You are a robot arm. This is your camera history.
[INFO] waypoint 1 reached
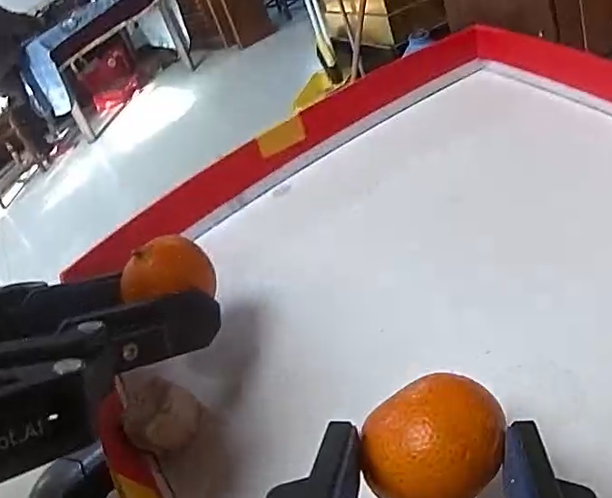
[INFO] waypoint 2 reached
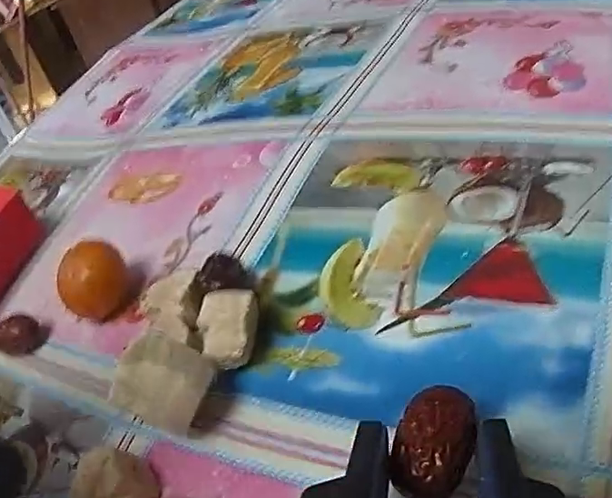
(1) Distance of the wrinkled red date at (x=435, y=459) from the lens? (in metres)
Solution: 0.110 m
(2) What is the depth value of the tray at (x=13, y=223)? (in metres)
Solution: 0.272 m
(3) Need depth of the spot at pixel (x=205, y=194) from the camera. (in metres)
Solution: 0.259 m
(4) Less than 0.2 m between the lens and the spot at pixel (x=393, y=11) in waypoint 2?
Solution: No
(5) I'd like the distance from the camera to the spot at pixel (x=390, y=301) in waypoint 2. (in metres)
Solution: 0.174 m
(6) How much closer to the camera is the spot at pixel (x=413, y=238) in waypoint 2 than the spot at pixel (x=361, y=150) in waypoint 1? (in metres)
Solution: 0.089 m
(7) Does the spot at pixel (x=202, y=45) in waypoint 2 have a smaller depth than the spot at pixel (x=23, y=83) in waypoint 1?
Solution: Yes
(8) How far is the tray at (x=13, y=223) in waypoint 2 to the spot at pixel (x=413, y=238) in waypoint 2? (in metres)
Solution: 0.213 m
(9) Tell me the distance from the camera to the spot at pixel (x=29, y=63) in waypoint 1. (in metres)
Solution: 3.068 m
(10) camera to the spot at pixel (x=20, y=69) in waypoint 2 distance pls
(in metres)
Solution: 1.973 m
